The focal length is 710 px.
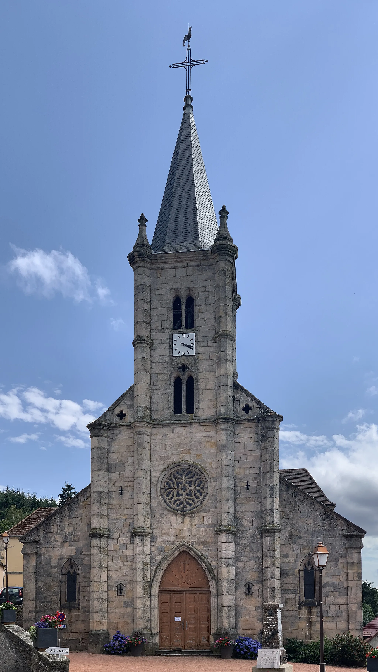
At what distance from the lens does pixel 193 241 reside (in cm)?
3475

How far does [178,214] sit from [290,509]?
1561cm

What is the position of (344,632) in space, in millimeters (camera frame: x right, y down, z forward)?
(6458, 12270, 29438)

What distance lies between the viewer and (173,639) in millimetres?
29578

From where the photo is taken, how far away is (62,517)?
3219cm

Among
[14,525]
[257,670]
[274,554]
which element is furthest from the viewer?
[14,525]

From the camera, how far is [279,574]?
29.5 metres

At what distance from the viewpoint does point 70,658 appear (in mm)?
26828

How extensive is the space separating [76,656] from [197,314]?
1533cm

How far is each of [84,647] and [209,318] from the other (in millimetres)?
15316

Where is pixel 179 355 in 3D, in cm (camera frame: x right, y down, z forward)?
(-44, 89, 3272)

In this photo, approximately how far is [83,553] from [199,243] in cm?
1537

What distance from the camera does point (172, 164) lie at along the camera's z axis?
3947 centimetres

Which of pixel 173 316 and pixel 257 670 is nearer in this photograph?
pixel 257 670

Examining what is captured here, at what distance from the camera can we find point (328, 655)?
2808 centimetres

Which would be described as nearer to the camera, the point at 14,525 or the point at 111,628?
the point at 111,628

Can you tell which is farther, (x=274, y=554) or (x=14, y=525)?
(x=14, y=525)

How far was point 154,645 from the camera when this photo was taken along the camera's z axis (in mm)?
29250

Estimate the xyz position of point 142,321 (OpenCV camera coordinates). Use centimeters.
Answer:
(-215, -66, 3300)

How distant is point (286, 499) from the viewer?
103ft

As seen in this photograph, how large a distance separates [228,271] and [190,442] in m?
8.20

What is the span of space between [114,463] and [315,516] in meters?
9.15

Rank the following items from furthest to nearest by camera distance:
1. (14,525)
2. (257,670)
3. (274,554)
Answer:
1. (14,525)
2. (274,554)
3. (257,670)
